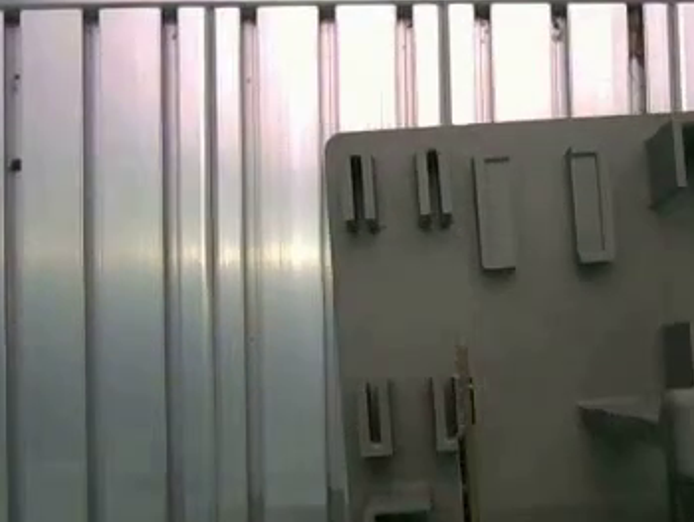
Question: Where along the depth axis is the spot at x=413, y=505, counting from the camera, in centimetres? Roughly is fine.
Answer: about 34 cm

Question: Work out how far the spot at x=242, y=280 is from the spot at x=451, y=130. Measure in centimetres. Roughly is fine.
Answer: about 13 cm

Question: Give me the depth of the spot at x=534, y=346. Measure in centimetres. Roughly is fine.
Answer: about 38 cm

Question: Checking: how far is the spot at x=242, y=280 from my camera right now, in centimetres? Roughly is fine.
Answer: about 40 cm

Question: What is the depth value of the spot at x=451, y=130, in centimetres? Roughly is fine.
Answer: about 40 cm

